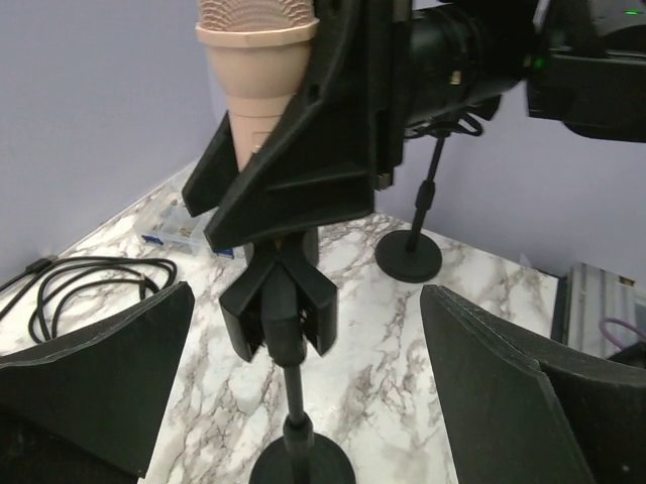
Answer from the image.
[request] Along the direction of approach, how far does the tripod stand seen at 279,307 lie ahead of the tips? Use cm. Number only.
[reply] 1.0
[request] I'm aiming for the tripod stand seen at 279,307: left or right from here?
[reply] left
